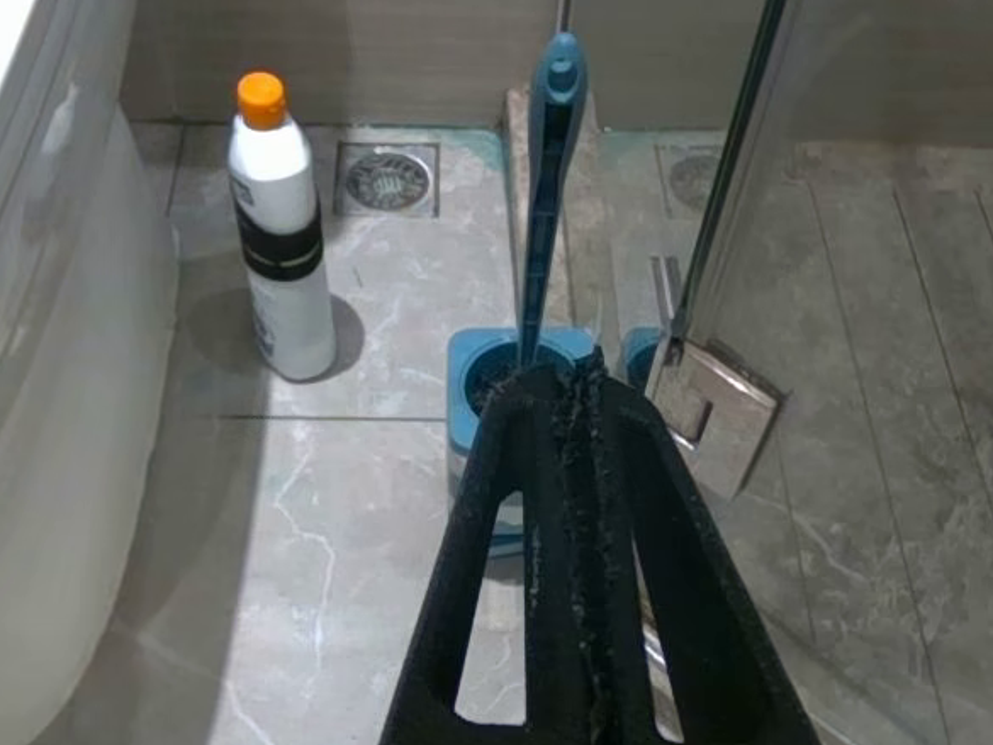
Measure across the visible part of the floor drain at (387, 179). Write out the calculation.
True size ≈ 9.2 cm
Edge pixels: (340, 178), (433, 180)
Size in the image = √((433 - 340)² + (180 - 178)²) = 93 px
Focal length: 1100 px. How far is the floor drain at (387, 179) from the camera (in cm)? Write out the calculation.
Distance = focal length · true size / size in the image = 1100 · 9.2 / 93 = 108.8 cm
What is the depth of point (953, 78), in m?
0.369
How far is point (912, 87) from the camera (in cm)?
38.2
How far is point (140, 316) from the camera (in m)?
0.911
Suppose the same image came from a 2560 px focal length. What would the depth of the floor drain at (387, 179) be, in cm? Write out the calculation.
Distance = focal length · true size / size in the image = 2560 · 9.2 / 93 = 253.2 cm
